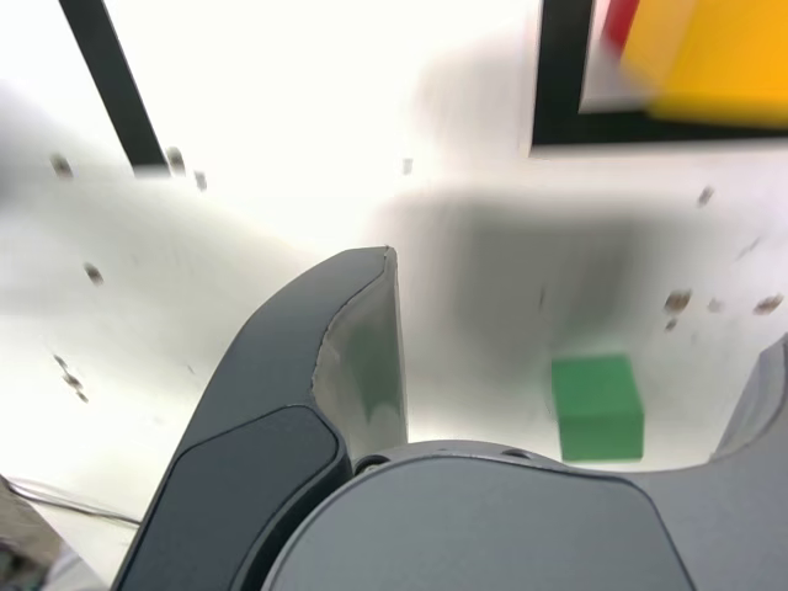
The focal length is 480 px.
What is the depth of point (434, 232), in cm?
23.0
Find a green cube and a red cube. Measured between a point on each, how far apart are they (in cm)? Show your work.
Green cube: pixel (596, 406), depth: about 24.0 cm
Red cube: pixel (619, 19), depth: about 16.8 cm
Difference across the image: about 15.5 cm
Depth difference = 24.0 - 16.8 = 7.2 cm
Distance = sqrt(difference across the image^2 + depth difference^2) = sqrt(15.5^2 + 7.2^2) = 17.1 cm
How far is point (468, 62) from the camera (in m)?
0.184
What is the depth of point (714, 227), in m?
0.207
